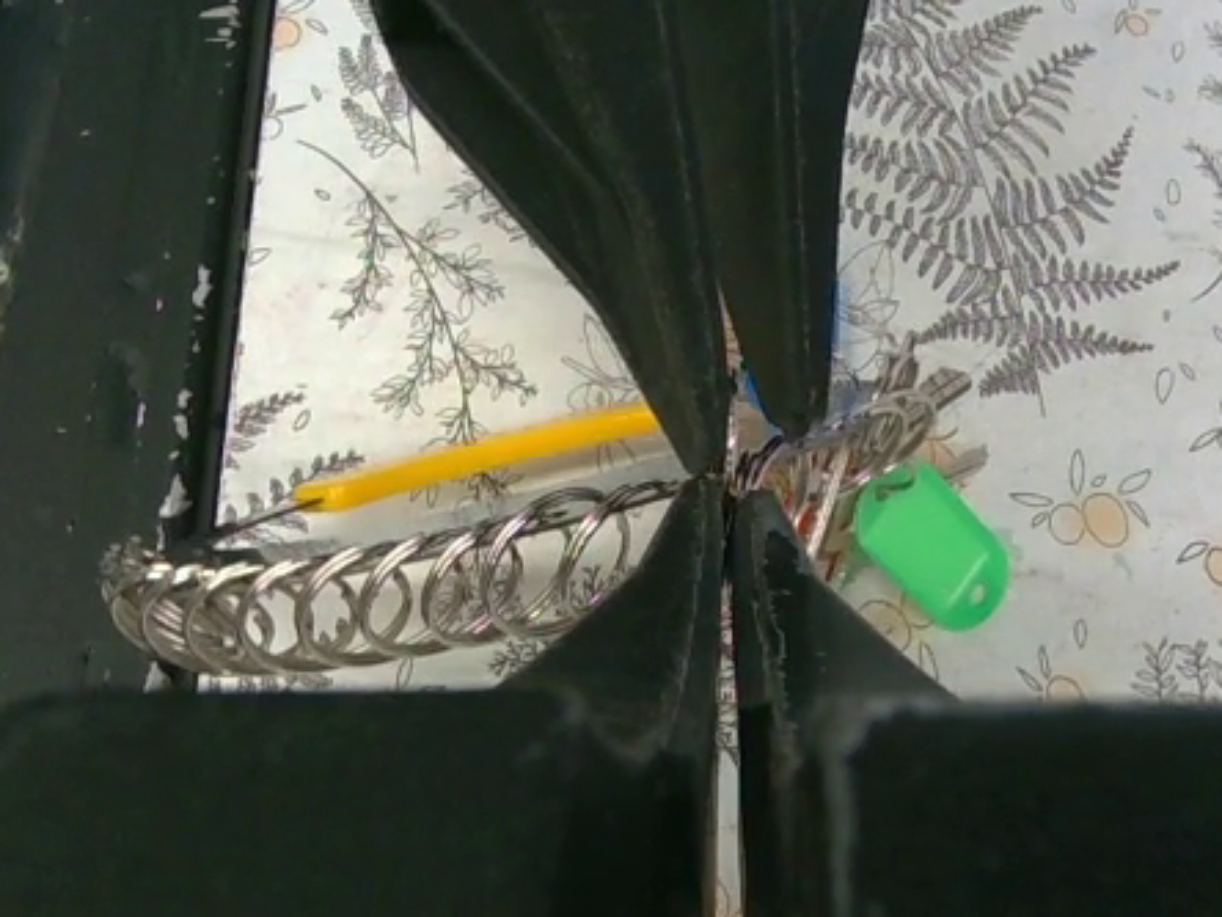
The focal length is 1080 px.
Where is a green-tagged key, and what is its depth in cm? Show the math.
Location: (920, 532)
Edges: (898, 581), (970, 509)
Span in the image = √((970 - 898)² + (581 - 509)²) = 102 px
True span ≈ 2.1 cm
Distance from the camera = focal length · true span / span in the image = 1080 · 2.1 / 102 = 22.2 cm
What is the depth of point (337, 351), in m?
0.240
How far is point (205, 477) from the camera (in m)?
0.224
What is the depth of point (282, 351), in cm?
23.8
